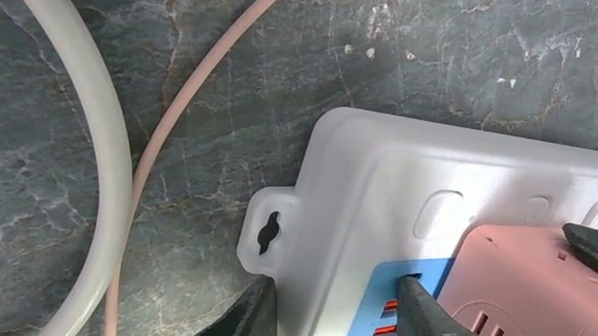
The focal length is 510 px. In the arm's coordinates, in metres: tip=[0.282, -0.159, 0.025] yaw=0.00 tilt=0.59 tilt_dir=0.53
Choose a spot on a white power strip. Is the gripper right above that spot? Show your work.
White power strip: pixel (406, 179)
Going straight down, the gripper lands at: (336, 286)
Error right in the picture: about 0.017 m
Error up in the picture: about 0.035 m
Picture right, in the arm's axes = (cos(yaw), sin(yaw)) = (cos(0.00), sin(0.00)) = (1.000, 0.000)
Picture up, in the arm's axes = (-sin(yaw), cos(yaw)) = (0.000, 1.000)
Move = error right * picture right + error up * picture up = 0.017 * (1.000, 0.000) + 0.035 * (0.000, 1.000) = (0.017, 0.035) m
New position = tip + move = (0.282, -0.159) + (0.017, 0.035) = (0.299, -0.124) m
Length of the move = sqrt(0.017^2 + 0.035^2) = 0.039 m
Lined up (within 0.02 m)? 0.039 >= 0.02, so no
